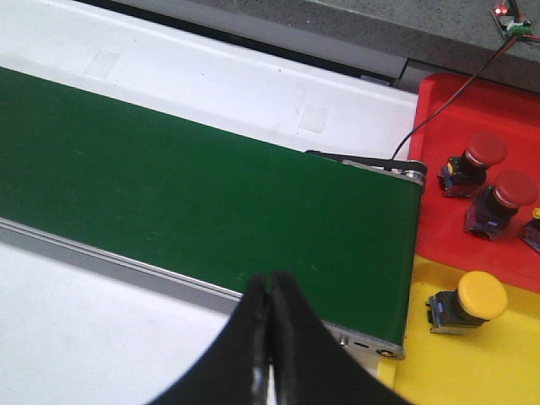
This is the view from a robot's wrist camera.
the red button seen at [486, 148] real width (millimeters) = 33
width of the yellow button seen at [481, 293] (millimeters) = 36
